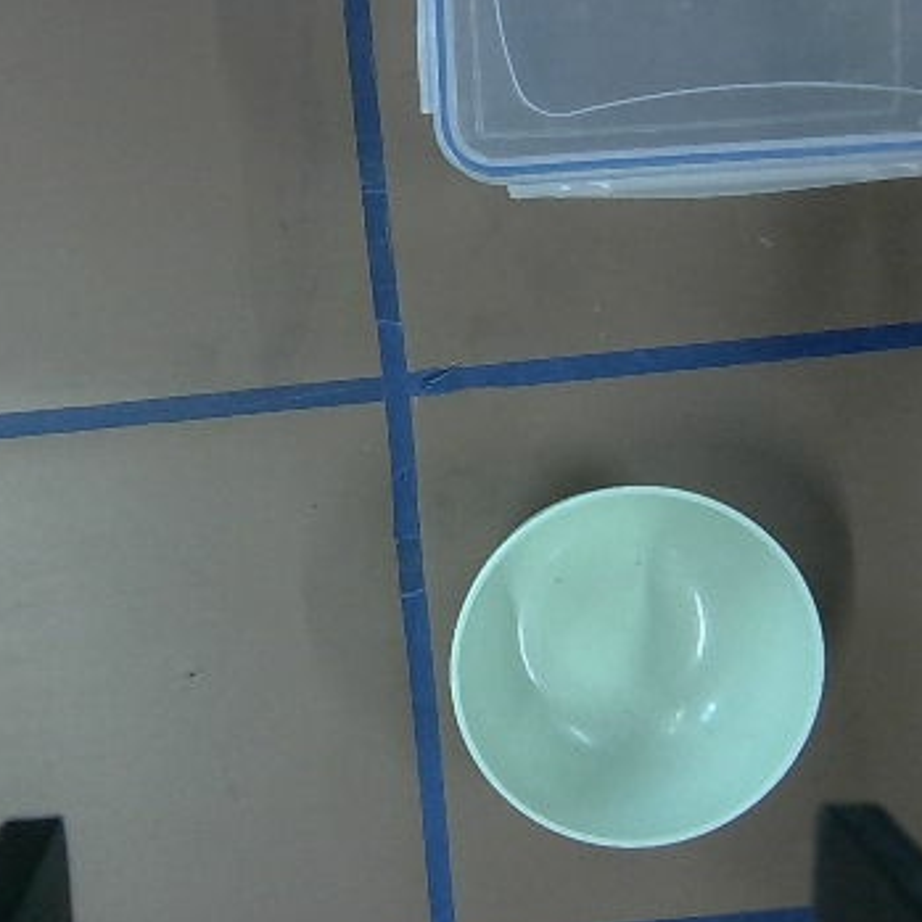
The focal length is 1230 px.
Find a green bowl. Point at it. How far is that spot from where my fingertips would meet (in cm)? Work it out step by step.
Where the fingertips would meet: at (433, 838), depth: about 16.0 cm
Green bowl: at (640, 645), depth: about 49.6 cm
Forward = object depth - fingertip depth = 49.6 - 16.0 = 33.6 cm
Right of the fingertips: about 10.8 cm
Down from the fingertips: about 4.3 cm
Straight-line distance = sqrt(forward^2 + right^2 + down^2) = sqrt(33.6^2 + 10.8^2 + 4.3^2) = 35.6 cm
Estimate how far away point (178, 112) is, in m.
0.477
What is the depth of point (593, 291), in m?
0.483
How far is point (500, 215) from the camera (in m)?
0.480
